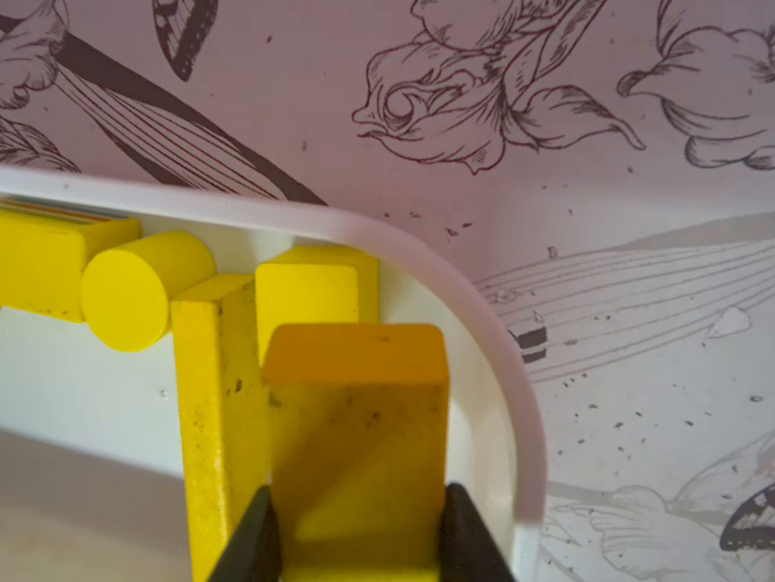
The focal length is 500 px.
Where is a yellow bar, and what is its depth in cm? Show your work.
Location: (358, 380)
Edges: (274, 503), (442, 503)
Apparent size = 442 − 274 = 168 px
Physical size ≈ 2.9 cm
Distance from the camera = focal length × physical size / apparent size = 500 × 2.9 / 168 = 8.6 cm
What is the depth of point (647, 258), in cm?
14.7
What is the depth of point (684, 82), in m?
0.138
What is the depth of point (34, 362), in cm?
19.9
